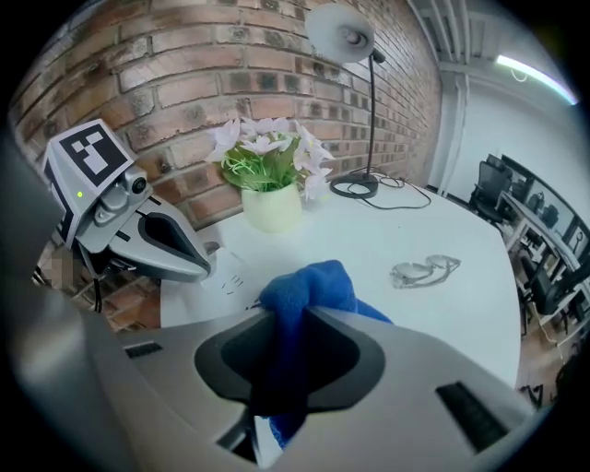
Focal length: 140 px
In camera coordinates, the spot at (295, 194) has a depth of 24.7 cm.
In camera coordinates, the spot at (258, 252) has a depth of 22.2 cm.
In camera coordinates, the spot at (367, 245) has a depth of 21.4 cm.
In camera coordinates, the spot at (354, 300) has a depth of 10.7 cm.
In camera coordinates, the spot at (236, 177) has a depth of 23.1 cm.
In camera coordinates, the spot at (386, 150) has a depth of 61.5 cm.
